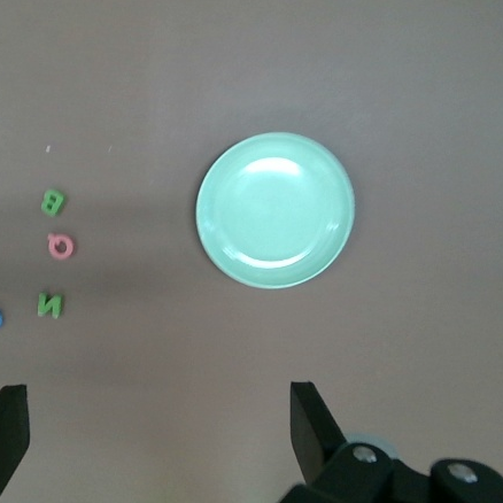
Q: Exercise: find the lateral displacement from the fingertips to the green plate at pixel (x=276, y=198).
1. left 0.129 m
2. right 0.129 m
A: 2. right 0.129 m
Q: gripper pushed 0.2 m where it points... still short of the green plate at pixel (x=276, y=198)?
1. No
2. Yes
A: 2. Yes
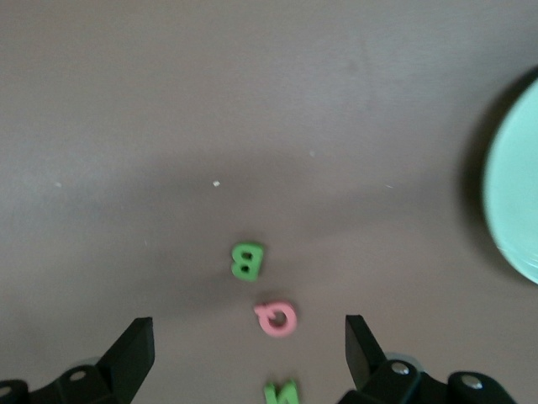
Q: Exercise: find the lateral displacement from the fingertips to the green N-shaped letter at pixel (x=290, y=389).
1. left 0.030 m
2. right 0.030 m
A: 2. right 0.030 m
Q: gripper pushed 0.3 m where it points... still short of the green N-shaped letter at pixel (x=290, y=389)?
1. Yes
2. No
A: 2. No
